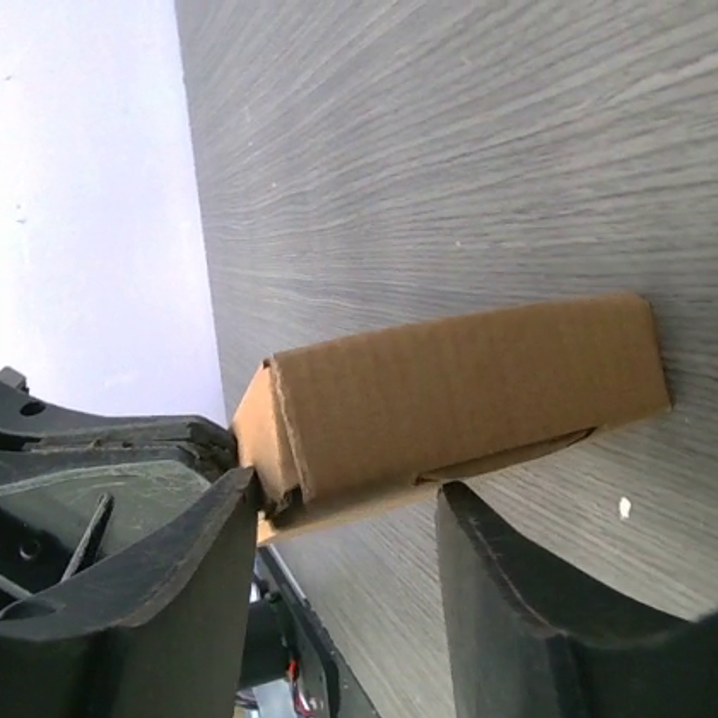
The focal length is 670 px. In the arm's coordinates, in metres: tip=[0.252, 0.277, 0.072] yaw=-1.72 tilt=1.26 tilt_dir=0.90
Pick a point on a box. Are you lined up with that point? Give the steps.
Box: pixel (351, 426)
Going straight down, the gripper lands at: (579, 449)
Gap right in the picture ≈ 0.023 m (as if seen from straight overhead; perspective puts the point's pixel left of the landing spot)
Gap up in the picture ≈ 0.026 m
Picture right, in the arm's axes = (cos(yaw), sin(yaw)) = (cos(-1.72), sin(-1.72)) = (-0.149, -0.989)
Picture up, in the arm's axes = (-sin(yaw), cos(yaw)) = (0.989, -0.149)
Move = gap right * picture right + gap up * picture up = 0.023 * (-0.149, -0.989) + 0.026 * (0.989, -0.149) = (0.022, -0.027) m
Goal = tip + move = (0.252, 0.277) + (0.022, -0.027) = (0.274, 0.250) m
Distance to move = sqrt(0.022^2 + (-0.027)^2) = 0.035 m
Lined up (within 0.02 m)? 0.035 >= 0.02, so no
